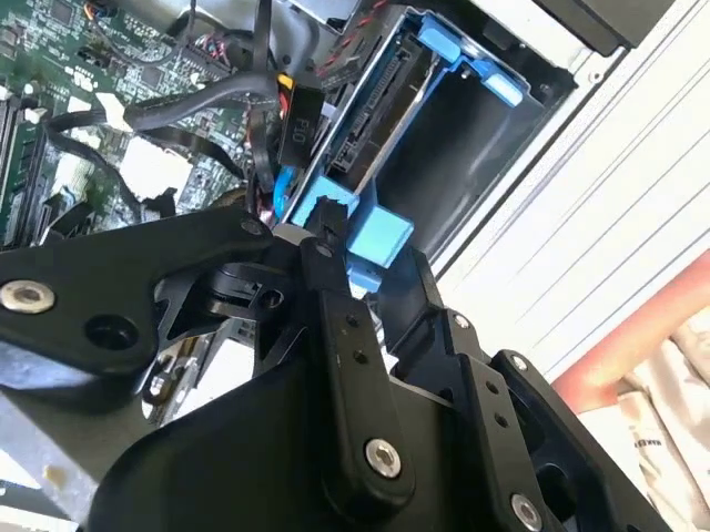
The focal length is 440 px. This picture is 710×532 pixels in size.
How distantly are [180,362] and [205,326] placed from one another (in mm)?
299

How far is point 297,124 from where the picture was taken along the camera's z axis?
0.11m

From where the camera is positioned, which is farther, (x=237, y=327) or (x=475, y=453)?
(x=237, y=327)

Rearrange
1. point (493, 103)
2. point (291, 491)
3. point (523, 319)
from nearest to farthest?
point (291, 491), point (493, 103), point (523, 319)

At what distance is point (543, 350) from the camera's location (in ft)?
1.52

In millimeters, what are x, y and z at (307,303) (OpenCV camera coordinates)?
(-10, 8, 98)

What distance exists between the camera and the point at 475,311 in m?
0.43

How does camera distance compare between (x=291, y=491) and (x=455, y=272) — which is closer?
(x=291, y=491)

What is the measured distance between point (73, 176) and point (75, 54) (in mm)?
87

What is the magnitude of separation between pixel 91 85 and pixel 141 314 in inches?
11.50

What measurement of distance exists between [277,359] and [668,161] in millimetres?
389

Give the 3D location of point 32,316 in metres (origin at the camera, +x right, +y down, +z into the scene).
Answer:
(-0.045, 0.007, 0.060)

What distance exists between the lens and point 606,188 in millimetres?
366

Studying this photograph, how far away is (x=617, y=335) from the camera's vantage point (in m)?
0.54

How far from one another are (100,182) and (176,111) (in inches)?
9.48

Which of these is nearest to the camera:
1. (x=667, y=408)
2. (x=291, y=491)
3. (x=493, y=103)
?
(x=291, y=491)

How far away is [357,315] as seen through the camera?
0.302 ft

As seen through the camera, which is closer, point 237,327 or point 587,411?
point 237,327

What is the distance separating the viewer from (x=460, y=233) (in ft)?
0.63

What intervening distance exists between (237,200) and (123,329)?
0.21 metres

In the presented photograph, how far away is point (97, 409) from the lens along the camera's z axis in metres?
0.06

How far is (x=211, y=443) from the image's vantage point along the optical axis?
62mm

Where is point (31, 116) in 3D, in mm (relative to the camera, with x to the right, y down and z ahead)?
(-209, -96, 282)
